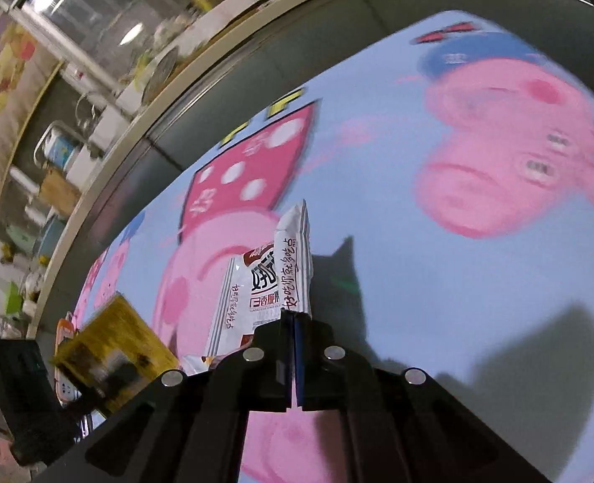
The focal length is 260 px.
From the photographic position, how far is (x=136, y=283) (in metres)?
0.303

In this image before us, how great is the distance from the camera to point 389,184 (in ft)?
0.482

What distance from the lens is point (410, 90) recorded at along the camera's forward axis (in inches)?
6.75

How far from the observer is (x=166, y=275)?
254 mm

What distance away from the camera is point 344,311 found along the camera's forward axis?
0.128 metres

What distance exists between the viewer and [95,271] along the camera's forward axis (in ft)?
1.796

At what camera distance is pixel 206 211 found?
261mm

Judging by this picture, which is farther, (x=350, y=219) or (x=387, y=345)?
(x=350, y=219)

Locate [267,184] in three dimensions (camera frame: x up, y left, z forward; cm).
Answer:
(4.9, 2.5, 21.8)

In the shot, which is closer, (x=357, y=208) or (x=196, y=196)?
(x=357, y=208)

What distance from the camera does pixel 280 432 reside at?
0.370ft

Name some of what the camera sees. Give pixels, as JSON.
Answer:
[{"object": "yellow wrapper", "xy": [116, 344]}, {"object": "white snack wrapper", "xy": [271, 285]}]

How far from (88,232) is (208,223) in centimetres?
70.4

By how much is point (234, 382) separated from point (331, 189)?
13.8cm

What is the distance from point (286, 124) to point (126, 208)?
638mm

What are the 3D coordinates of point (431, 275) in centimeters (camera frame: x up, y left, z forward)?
(-1.6, -6.4, 11.0)

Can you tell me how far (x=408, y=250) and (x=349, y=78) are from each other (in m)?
0.208
